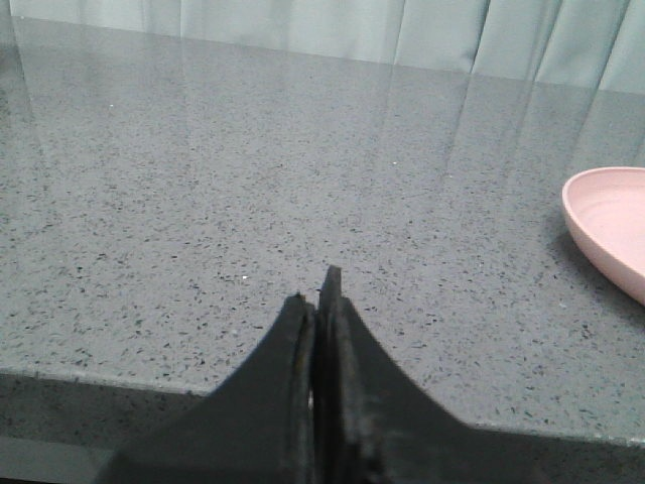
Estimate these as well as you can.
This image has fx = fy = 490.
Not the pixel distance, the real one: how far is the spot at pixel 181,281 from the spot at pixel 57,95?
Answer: 30.6 centimetres
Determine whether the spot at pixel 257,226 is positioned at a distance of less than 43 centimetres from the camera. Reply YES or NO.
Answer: YES
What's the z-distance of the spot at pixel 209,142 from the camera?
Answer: 38.6 centimetres
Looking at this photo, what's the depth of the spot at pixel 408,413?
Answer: 7.0 centimetres
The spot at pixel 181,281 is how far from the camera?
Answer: 23.0 centimetres
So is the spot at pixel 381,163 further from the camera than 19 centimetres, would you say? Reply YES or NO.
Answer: YES
